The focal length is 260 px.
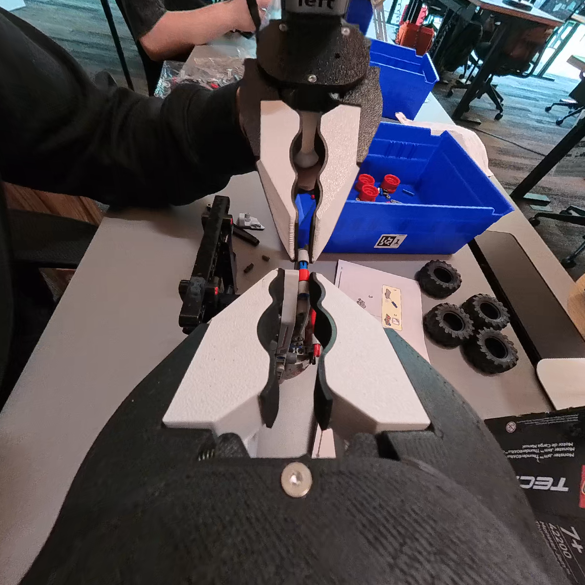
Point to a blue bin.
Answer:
[456,202]

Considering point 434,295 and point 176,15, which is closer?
point 434,295

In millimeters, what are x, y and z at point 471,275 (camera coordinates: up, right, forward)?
(25, 287, 413)

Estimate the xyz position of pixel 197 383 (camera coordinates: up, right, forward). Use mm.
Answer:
(-26, -26, 73)

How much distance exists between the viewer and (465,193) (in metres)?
0.419

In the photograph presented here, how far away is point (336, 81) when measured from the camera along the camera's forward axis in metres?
0.166

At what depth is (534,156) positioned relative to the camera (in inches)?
100.14

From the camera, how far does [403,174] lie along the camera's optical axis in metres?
0.512

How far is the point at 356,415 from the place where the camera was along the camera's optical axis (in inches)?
2.54

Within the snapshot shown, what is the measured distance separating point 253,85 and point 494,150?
324.4 centimetres

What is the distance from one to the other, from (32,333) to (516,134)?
13.301ft

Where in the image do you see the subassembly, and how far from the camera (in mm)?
(289, 310), 143 mm

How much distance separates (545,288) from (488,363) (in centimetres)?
23.9

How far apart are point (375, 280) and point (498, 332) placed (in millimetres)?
164

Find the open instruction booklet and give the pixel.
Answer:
(372, 290)

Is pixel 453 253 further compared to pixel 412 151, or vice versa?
pixel 412 151

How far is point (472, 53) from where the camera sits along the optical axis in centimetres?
327.6

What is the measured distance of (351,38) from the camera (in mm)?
172

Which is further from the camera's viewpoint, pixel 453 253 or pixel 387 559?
pixel 453 253

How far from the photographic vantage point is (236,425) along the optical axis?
6.5 cm
